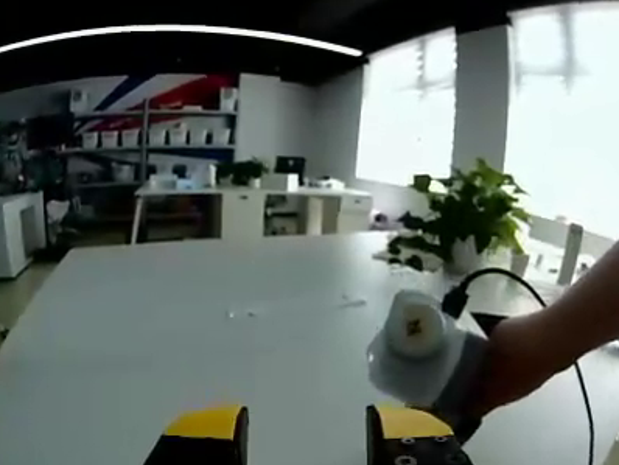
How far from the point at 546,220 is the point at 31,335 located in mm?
3010

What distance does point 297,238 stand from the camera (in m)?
1.284

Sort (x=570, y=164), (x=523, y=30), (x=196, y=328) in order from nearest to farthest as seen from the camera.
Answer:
(x=196, y=328)
(x=570, y=164)
(x=523, y=30)

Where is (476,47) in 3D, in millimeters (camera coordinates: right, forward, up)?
(1709, 2674, 1941)

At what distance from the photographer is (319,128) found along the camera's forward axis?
6.120 meters

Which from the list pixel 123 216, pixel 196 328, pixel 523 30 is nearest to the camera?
pixel 196 328

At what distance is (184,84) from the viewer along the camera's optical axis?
547.2 cm

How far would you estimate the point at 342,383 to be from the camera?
43.1cm

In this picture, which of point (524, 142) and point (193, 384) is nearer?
point (193, 384)

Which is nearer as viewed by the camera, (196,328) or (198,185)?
(196,328)

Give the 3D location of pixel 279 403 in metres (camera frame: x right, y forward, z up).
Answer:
(-0.038, 0.379, -0.218)

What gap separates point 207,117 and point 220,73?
943 millimetres

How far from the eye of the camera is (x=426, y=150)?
3.589 metres

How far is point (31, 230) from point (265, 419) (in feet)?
14.157

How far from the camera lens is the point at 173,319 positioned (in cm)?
56.8

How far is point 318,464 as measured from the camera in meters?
0.282

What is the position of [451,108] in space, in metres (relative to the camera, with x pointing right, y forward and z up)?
(1.555, 3.194, 1.391)

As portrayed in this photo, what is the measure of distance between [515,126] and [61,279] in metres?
3.238

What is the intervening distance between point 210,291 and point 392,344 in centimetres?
59.7

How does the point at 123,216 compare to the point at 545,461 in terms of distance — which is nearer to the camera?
the point at 545,461

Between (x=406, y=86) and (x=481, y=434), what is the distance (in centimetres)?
430.9

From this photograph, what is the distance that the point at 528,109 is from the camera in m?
2.285

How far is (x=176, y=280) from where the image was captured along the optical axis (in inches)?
30.00
